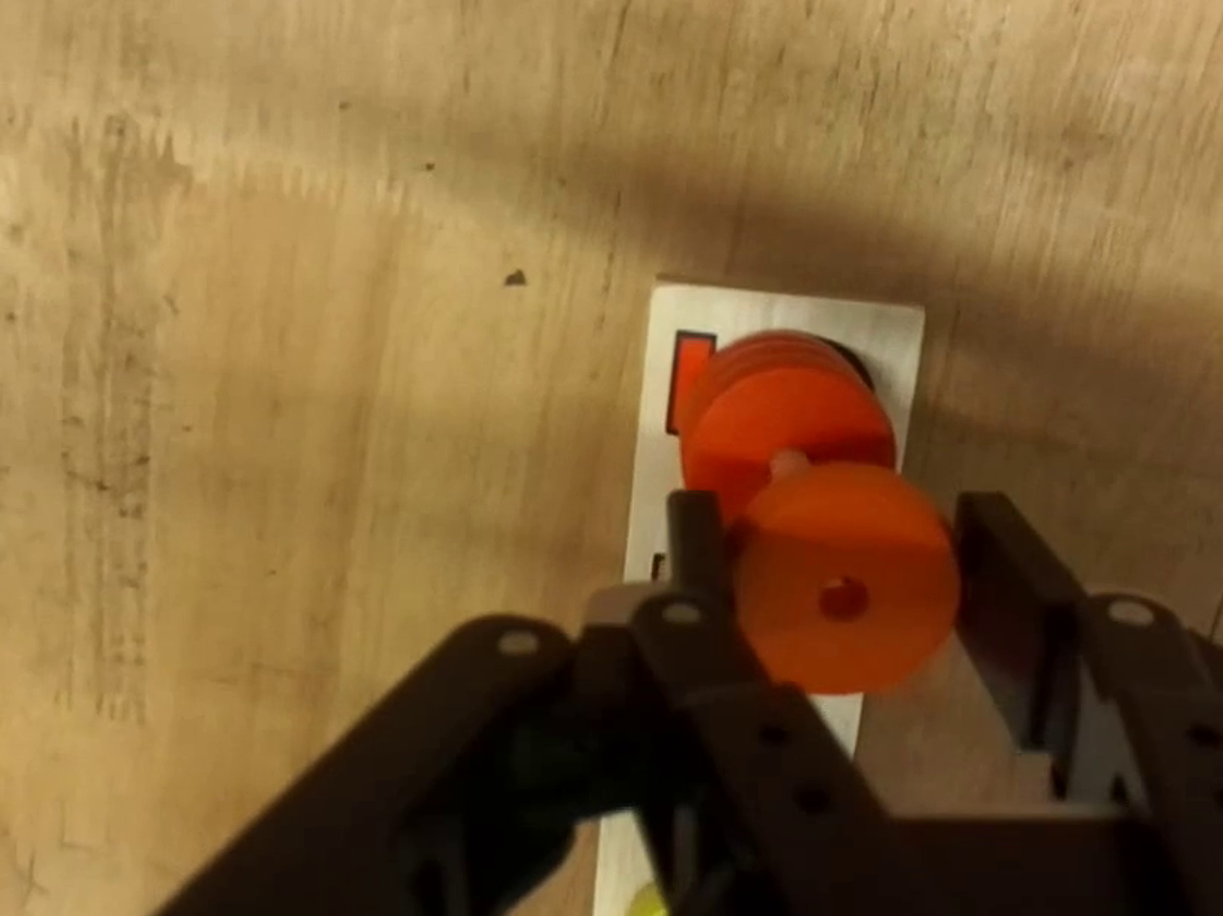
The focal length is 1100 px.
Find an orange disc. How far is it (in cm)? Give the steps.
Position in the image: (840, 538)
Endpoints: (826, 465), (863, 691)
Span in the image = √((863 - 826)² + (691 - 465)²) = 229 px
Actual span ≈ 3.3 cm
Depth = focal length × actual span / span in the image = 1100 × 3.3 / 229 = 15.9 cm
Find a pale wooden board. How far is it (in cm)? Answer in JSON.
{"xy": [721, 311], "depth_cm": 21.7}
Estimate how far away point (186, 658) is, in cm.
25.0
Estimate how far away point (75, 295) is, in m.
0.229
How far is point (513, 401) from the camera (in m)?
0.231
